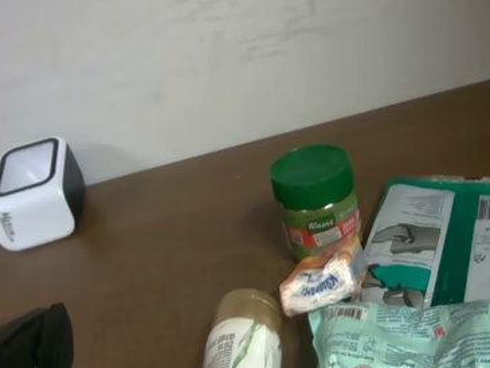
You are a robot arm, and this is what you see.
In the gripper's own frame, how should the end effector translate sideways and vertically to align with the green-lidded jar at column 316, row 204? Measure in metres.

0.029 right, 0.088 down

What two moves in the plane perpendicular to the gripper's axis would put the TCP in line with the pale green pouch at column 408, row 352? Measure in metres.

0.072 right, 0.117 down

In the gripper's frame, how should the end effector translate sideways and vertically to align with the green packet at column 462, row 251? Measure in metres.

0.139 right, 0.117 down

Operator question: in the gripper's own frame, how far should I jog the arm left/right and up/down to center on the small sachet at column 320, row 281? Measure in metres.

0.027 right, 0.104 down

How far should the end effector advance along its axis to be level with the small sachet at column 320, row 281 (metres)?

0.152

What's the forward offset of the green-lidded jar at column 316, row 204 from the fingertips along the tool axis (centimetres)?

22.4

